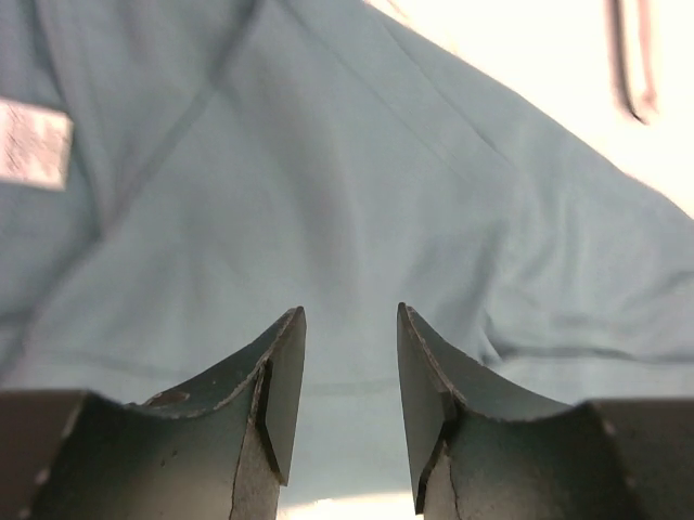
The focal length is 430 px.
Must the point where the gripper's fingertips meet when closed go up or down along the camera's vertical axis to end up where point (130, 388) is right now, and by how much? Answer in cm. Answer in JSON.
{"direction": "down", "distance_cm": 3.5}

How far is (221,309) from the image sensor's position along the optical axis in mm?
192

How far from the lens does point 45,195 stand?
152 millimetres

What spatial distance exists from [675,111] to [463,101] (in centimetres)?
24.1

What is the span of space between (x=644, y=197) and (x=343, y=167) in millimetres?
293

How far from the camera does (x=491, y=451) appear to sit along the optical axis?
0.160ft

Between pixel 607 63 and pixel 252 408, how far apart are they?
34.4 centimetres

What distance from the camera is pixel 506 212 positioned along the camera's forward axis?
275 millimetres

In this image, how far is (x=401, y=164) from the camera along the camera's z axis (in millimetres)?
227

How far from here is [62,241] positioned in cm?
15.7

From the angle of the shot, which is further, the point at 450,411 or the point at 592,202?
the point at 592,202

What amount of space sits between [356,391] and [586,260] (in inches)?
8.46

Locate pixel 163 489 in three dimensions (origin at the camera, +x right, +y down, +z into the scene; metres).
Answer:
(-0.021, 0.026, 0.047)

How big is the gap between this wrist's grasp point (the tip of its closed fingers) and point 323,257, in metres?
0.068

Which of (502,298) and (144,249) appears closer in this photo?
(144,249)

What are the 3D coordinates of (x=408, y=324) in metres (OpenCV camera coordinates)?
(0.016, 0.018, 0.123)

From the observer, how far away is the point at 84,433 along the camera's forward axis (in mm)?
34

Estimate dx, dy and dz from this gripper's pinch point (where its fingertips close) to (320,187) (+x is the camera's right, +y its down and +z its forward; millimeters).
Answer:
(-14, -54, 56)

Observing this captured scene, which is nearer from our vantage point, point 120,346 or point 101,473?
point 101,473

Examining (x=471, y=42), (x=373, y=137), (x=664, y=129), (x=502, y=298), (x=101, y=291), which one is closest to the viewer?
(x=101, y=291)

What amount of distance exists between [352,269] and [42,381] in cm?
14.1

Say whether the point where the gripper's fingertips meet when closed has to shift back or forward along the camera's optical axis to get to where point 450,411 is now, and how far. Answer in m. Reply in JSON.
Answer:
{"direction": "back", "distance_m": 0.082}

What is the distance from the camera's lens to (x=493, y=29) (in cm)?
24.2

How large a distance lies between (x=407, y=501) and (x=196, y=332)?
18.7 centimetres

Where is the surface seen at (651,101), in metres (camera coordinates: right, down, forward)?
(0.220, -0.119, 0.310)

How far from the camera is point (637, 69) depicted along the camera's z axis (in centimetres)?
29.9

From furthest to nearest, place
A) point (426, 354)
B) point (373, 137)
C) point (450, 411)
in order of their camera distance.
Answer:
point (373, 137) > point (426, 354) > point (450, 411)
